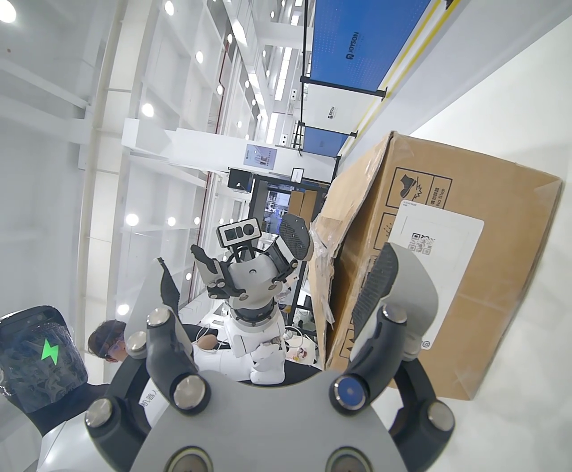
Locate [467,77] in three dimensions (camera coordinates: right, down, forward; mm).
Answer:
(1091, -929, 1185)

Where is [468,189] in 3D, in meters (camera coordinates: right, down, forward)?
(0.160, -0.038, 0.180)

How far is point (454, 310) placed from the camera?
197mm

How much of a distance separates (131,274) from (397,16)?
5.583 meters

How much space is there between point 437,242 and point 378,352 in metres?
0.169

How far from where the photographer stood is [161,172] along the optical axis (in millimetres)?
4881

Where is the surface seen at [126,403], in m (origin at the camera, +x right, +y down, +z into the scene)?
(-0.047, 0.051, 0.061)

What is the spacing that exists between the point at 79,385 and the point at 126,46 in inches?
201.56

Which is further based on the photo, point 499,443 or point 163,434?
point 499,443

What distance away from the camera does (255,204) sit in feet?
3.753

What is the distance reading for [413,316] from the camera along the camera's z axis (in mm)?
74

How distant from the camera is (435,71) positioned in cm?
154.0

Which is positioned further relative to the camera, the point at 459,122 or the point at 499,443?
the point at 459,122

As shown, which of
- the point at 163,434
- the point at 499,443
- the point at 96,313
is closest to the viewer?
the point at 163,434

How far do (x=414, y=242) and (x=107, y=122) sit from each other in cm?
518.8

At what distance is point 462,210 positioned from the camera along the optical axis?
7.21 inches

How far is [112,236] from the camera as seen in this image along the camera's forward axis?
3.727m

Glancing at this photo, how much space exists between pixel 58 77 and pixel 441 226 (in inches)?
196.42

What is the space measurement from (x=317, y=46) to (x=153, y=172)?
4112 mm

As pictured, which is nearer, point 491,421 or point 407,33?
point 491,421

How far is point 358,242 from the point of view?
213 mm

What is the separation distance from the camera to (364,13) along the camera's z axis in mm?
1768

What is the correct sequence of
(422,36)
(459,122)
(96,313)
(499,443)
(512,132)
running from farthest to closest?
(96,313)
(422,36)
(459,122)
(512,132)
(499,443)
